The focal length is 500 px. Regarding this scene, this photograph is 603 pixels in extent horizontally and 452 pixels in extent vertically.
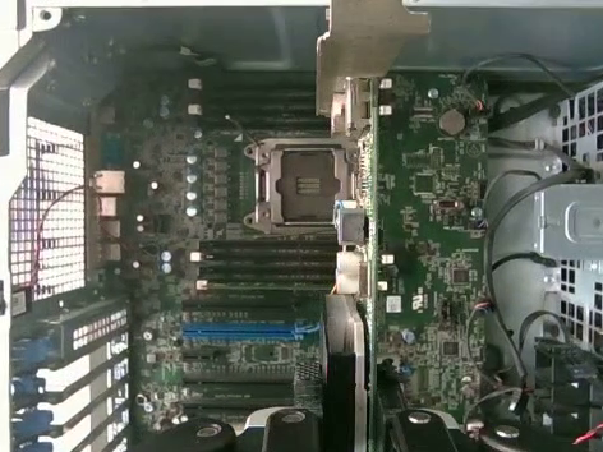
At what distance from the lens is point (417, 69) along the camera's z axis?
15.51 inches

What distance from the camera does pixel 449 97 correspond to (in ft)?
1.299

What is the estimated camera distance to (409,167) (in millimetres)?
398

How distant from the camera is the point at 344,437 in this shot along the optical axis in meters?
0.128

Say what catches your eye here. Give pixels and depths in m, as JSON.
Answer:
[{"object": "gpu", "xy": [350, 349], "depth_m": 0.137}]

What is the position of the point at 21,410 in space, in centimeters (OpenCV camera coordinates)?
(-16.0, 10.6, 29.2)

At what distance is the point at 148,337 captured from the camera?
41.2cm

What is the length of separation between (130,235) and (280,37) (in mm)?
193

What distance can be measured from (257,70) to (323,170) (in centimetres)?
9.5

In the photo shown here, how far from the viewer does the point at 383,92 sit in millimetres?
388

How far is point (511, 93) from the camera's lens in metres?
0.405

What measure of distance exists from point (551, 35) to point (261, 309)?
0.283 metres

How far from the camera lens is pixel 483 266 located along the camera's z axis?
15.61 inches

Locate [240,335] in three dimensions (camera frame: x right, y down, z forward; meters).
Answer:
(-0.048, 0.087, 0.405)

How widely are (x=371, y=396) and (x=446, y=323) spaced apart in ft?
0.949
